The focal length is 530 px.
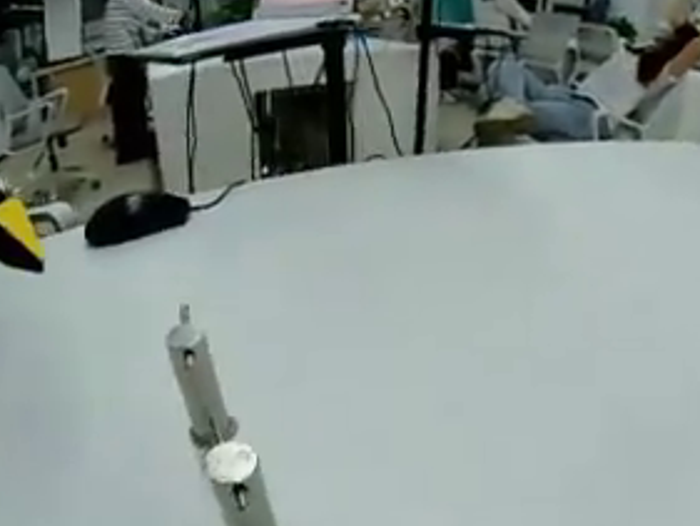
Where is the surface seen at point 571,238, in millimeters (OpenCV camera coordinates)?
(203, -28, 459)

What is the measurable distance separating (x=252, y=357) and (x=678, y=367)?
0.274 m

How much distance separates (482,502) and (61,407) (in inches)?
9.80

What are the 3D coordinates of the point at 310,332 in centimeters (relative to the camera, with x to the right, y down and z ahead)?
(-2.6, 4.4, 33.6)

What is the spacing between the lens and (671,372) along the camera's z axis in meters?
0.286

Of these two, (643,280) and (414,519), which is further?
(643,280)

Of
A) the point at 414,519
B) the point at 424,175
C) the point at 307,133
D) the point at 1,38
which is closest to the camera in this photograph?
the point at 414,519

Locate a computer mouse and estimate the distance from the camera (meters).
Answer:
(138,215), 0.484 meters

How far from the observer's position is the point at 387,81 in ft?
6.763

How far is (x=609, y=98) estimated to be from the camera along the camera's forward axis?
1.979 meters

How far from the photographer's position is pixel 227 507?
16.7 centimetres

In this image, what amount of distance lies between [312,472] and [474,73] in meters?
3.460

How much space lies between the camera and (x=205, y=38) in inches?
26.88

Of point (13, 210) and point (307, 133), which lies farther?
point (307, 133)

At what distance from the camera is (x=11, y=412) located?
0.277m

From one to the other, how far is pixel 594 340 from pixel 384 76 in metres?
1.915

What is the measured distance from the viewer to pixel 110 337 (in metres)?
0.343

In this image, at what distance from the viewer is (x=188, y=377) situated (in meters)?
0.232
